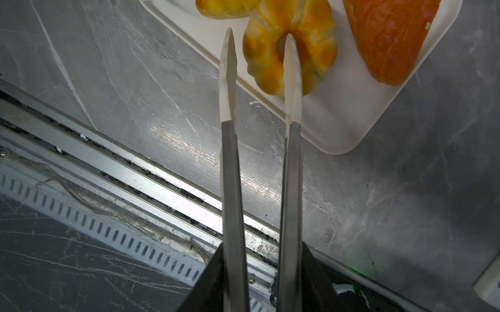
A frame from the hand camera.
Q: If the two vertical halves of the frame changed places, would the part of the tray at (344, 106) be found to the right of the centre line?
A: no
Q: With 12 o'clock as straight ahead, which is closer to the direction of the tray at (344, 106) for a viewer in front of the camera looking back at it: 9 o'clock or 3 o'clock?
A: 9 o'clock
